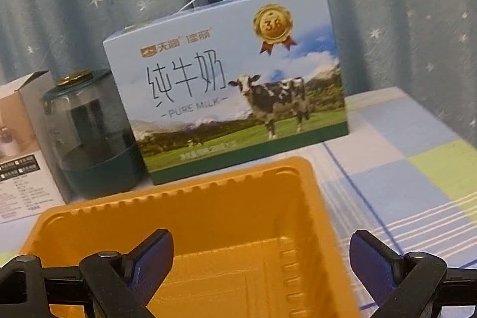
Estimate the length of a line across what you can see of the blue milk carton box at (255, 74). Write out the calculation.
Actual size ≈ 27.2 cm
Opposite edges: (126, 111), (337, 52)
Apparent size = √((337 - 126)² + (111 - 52)²) = 219 px
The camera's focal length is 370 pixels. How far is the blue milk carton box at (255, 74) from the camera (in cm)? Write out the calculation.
Distance from the camera = focal length · actual size / apparent size = 370 · 27.2 / 219 = 46.0 cm
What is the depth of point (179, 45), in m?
0.417
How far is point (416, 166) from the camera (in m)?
0.390
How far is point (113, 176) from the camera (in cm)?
46.1
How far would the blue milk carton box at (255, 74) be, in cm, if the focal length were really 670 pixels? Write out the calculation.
Distance from the camera = focal length · actual size / apparent size = 670 · 27.2 / 219 = 83.2 cm
